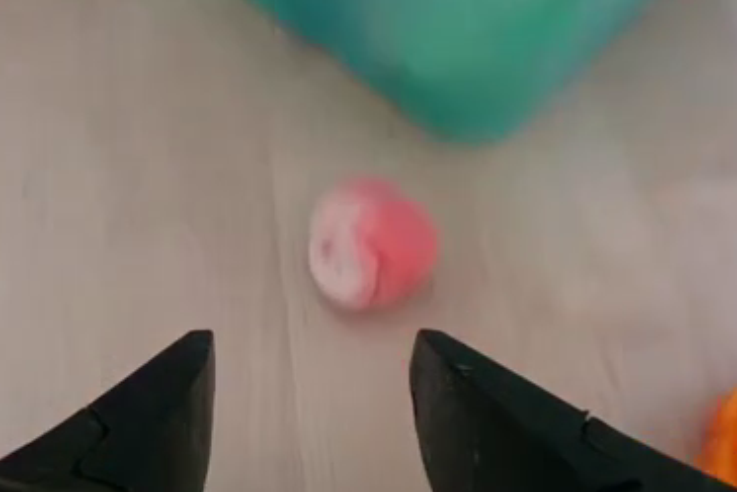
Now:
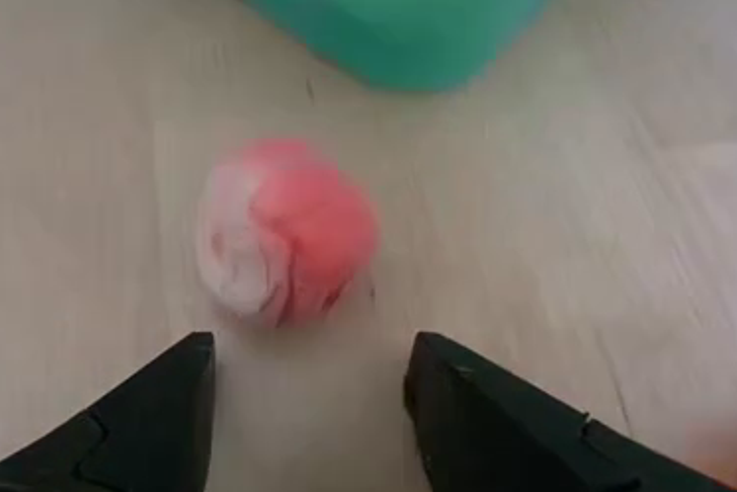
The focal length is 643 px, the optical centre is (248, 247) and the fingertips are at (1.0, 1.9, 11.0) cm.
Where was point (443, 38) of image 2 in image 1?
[492, 100]
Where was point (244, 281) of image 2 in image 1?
[344, 278]
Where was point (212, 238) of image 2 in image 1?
[322, 246]
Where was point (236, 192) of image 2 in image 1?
[341, 212]
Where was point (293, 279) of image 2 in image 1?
[379, 278]
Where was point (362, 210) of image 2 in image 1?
[428, 235]
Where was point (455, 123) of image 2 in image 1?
[500, 167]
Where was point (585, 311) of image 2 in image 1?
[591, 311]
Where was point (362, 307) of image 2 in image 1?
[424, 303]
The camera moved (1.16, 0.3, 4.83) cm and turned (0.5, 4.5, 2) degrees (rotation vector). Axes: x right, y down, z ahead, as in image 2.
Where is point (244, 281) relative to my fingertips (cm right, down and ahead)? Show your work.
Match in image 1: (344, 278)
Lens distortion: small
Corrected for the turn = (344, 278) rotated by (-0.5, -4.5, -2) degrees = (294, 281)
Disparity in x = 294 − 244 = 50 px
Pixels from centre = 294 − 248 = 46 px
Depth = (focal length × move right − pixels from centre × move ahead) ÷ disparity = (643 × 1.16 − 46 × 4.83) ÷ 50 = (745.88 − 222.18) ÷ 50 = 523.7 ÷ 50 = 10.5 cm
Right of the camera = (x − centre x) × depth ÷ focal length = (244 − 248) × 10.5 ÷ 643 = -0.1 cm
Down from the camera = (y − centre y) × depth ÷ focal length = (281 − 247) × 10.5 ÷ 643 = 0.6 cm
From the fingertips = (right, down, depth) − fingertips = (-0.1, 0.6, 10.5) − (1.0, 1.9, 11.0) = (-1.1, -1.3, -0.5) cm
Between the fingers? maybe
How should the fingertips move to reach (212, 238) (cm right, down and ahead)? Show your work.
Match in image 1: (322, 246)
Lens distortion: small
Corrected for the turn = (322, 246) rotated by (-0.5, -4.5, -2) degrees = (271, 250)
Disparity in x = 271 − 212 = 59 px
Pixels from centre = 271 − 248 = 23 px
Depth = (focal length × move right − pixels from centre × move ahead) ÷ disparity = (643 × 1.16 − 23 × 4.83) ÷ 59 = (745.88 − 111.09) ÷ 59 = 634.79 ÷ 59 = 10.8 cm
Right of the camera = (x − centre x) × depth ÷ focal length = (212 − 248) × 10.8 ÷ 643 = -0.6 cm
Down from the camera = (y − centre y) × depth ÷ focal length = (238 − 247) × 10.8 ÷ 643 = -0.2 cm
From the fingertips = (right, down, depth) − fingertips = (-0.6, -0.2, 10.8) − (1.0, 1.9, 11.0) = (-1.6, -2.1, -0.2) cm
Between the fingers? no
